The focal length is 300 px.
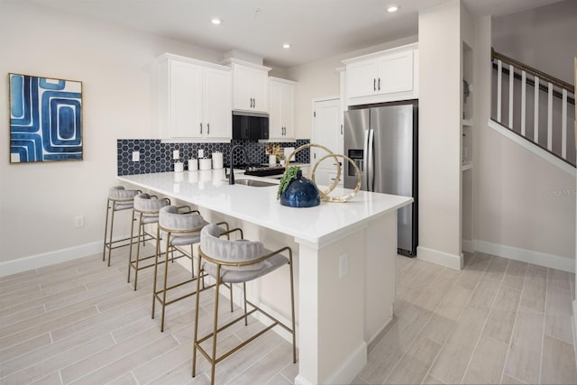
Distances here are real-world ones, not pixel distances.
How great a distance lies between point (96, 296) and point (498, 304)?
330 centimetres

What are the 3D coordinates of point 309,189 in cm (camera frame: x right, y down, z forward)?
(13, -2, 185)

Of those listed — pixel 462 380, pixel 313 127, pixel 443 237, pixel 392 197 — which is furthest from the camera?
pixel 313 127

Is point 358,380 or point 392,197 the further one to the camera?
point 392,197

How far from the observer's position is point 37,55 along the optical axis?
9.99 ft

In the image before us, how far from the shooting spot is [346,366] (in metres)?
1.61

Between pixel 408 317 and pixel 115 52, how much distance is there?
4096 millimetres

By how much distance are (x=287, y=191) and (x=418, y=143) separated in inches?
84.0

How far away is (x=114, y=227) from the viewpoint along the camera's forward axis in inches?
146

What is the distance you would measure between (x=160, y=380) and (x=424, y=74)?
352cm

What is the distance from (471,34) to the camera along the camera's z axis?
332 centimetres

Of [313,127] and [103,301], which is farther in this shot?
[313,127]

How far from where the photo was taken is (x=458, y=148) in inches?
119

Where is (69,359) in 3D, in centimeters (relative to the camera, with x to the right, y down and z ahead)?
(-132, 101, 183)

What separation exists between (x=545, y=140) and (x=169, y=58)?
4.42 m

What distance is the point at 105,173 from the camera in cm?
358

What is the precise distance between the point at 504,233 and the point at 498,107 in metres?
1.42

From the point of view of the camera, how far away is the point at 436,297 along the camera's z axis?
2531mm

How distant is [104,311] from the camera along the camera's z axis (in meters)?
2.34

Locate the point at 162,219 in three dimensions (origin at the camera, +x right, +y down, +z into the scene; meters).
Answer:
(-0.86, 0.19, 2.07)

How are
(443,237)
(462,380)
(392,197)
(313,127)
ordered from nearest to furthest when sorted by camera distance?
(462,380), (392,197), (443,237), (313,127)

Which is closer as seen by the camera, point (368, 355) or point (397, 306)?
point (368, 355)

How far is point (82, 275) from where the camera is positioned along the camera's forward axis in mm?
2988
